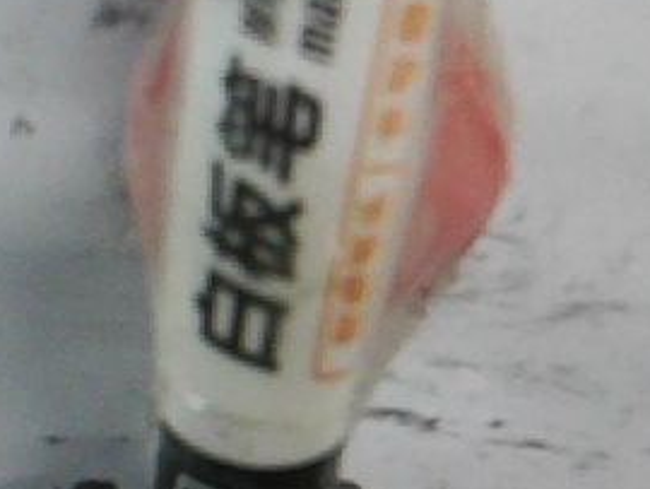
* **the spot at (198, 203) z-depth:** 8 cm
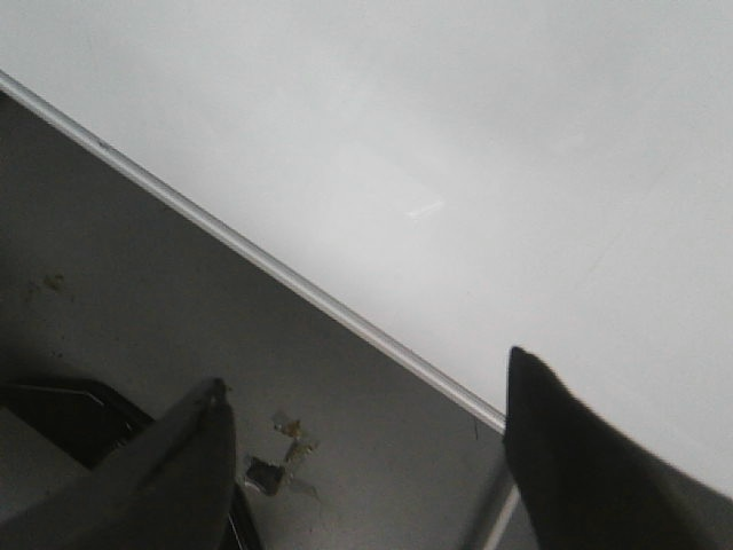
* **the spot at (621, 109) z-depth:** 29 cm
